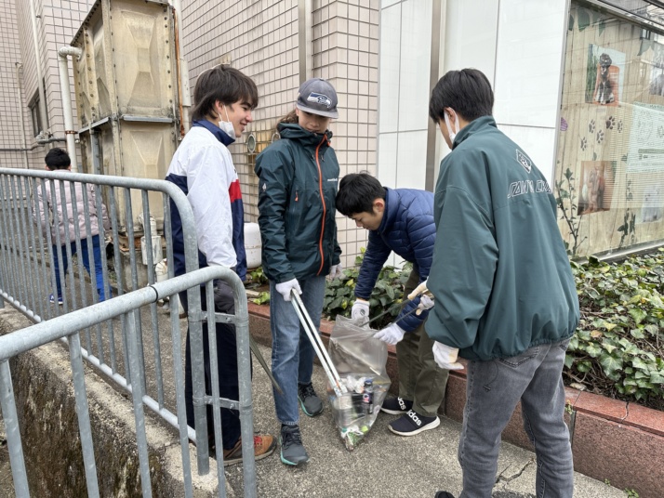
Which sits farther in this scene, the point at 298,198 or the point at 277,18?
the point at 277,18

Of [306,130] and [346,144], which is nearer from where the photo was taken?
[306,130]

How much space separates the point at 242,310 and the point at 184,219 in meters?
0.42

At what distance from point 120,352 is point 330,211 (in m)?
2.28

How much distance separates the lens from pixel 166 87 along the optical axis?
551 cm

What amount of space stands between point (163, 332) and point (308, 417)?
192cm

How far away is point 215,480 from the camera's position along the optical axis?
1.97 meters

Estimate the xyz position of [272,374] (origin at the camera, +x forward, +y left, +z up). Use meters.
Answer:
(2.62, 0.34, -0.72)

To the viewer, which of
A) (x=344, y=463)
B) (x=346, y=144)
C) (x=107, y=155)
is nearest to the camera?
(x=344, y=463)

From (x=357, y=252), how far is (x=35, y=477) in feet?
11.1

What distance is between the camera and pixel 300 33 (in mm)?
4727

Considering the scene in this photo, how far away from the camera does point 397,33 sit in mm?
4711

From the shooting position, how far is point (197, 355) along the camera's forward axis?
5.98 feet

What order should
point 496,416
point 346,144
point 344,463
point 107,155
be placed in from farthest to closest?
point 107,155 → point 346,144 → point 344,463 → point 496,416

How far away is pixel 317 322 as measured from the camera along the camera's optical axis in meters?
3.11

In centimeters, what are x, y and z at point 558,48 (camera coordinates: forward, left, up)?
(447, -221, 196)

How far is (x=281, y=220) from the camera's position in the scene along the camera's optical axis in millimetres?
2580

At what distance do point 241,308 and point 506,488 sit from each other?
1.77 m

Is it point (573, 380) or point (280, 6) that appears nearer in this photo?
point (573, 380)

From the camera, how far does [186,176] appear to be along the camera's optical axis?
2197 mm

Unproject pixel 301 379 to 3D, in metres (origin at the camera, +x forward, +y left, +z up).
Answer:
(3.23, 0.21, -0.92)

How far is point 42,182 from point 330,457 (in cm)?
237

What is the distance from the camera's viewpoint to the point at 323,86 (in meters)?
2.61
